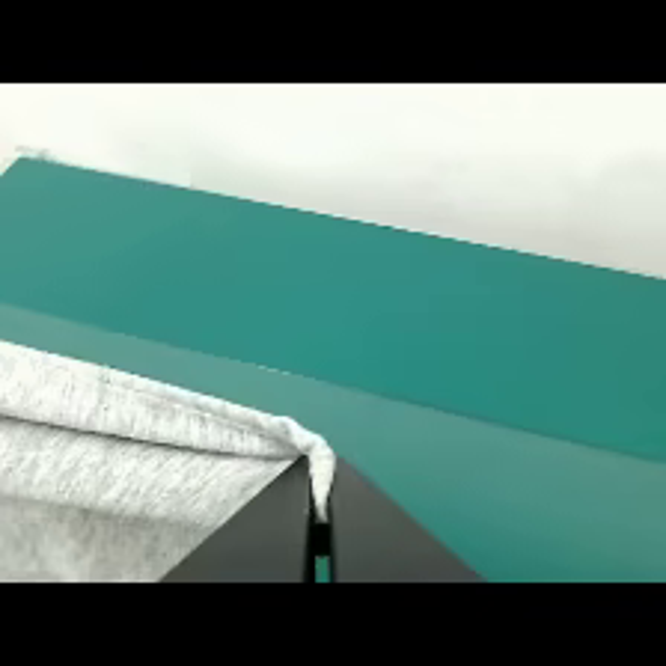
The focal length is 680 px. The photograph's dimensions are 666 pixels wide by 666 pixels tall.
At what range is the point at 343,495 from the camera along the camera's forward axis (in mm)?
141

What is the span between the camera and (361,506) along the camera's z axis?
0.133 metres

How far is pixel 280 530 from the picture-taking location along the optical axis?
12.1 centimetres

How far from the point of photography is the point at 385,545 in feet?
0.379

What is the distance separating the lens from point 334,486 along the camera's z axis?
14.6 centimetres

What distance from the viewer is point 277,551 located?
0.113 meters

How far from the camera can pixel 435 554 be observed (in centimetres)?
11.2
